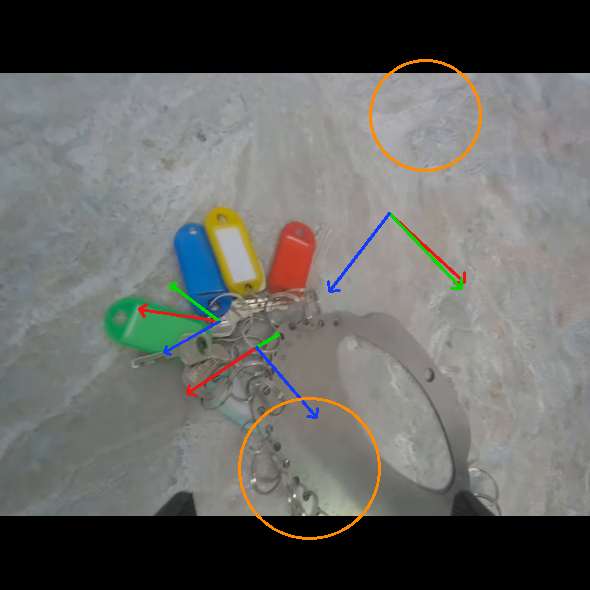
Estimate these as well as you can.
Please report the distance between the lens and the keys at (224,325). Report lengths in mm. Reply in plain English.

It's 178 mm away.

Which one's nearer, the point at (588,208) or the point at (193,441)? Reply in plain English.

The point at (193,441) is closer to the camera.

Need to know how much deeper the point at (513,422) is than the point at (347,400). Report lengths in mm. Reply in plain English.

I'd say 36 mm.

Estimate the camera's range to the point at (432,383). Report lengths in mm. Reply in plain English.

The depth is 208 mm.

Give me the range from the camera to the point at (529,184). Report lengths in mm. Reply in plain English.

Close to 300 mm.

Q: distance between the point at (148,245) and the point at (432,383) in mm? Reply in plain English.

Best guess: 187 mm.

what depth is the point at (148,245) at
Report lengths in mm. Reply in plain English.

177 mm, roughly.

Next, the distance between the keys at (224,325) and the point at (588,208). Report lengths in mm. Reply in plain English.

Around 389 mm.

